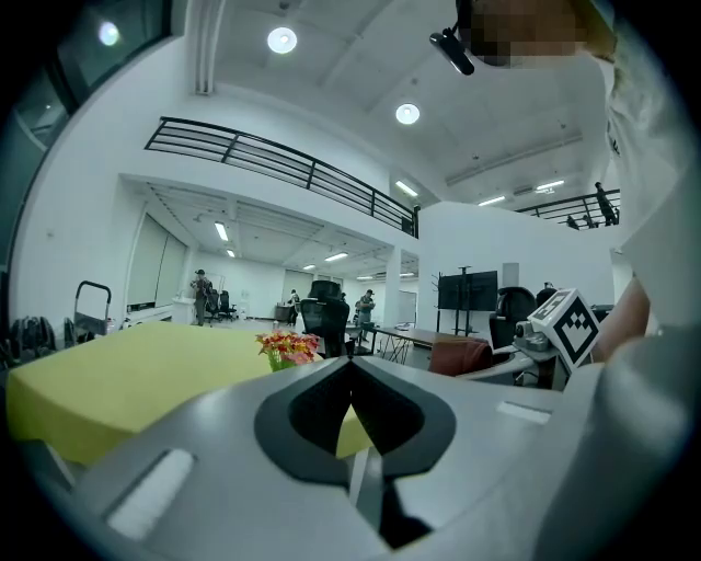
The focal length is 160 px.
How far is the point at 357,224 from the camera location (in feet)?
10.425

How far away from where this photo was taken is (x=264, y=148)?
235.1cm

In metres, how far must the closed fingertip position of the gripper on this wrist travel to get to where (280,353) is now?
0.357

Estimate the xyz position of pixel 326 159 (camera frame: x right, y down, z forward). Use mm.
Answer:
(-499, -2582, 3202)

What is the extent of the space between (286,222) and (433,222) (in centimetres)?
365.3

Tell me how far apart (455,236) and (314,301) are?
141.00 inches

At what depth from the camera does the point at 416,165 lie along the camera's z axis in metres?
4.795

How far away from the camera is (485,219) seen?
114.66 inches

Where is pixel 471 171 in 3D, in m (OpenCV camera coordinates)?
(4.584, -3.930, 4.758)

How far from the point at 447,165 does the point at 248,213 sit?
6.579 meters

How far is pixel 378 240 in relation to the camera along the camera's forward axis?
352.4cm

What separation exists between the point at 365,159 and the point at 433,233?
2674mm

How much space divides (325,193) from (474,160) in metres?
5.488

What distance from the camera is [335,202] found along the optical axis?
291.1 centimetres

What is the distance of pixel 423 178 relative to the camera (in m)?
4.967

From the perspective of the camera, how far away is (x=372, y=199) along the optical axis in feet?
12.048

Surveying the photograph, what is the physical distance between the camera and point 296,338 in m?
0.408

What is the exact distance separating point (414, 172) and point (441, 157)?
1269 millimetres

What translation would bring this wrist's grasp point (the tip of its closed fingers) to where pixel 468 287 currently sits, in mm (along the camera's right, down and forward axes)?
(2230, 170, 2614)

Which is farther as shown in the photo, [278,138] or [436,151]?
[436,151]

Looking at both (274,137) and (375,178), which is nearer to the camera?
(274,137)

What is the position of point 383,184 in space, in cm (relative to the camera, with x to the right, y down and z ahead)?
(95.6, -254.1, 420.8)

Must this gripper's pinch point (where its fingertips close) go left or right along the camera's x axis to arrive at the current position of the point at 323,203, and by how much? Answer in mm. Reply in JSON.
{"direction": "left", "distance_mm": 468}

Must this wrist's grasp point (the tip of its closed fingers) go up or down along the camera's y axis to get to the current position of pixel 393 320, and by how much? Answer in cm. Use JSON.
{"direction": "down", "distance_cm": 94.9}

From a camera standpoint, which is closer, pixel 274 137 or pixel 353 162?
pixel 274 137
